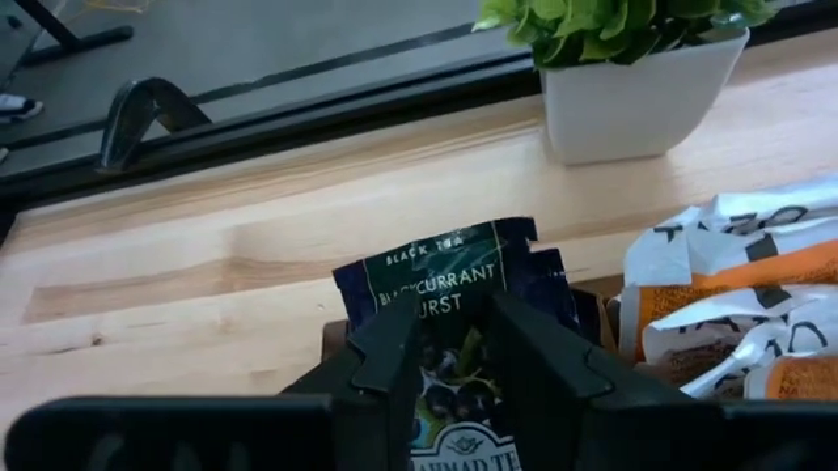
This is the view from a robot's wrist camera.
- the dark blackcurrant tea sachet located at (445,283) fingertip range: 11 mm
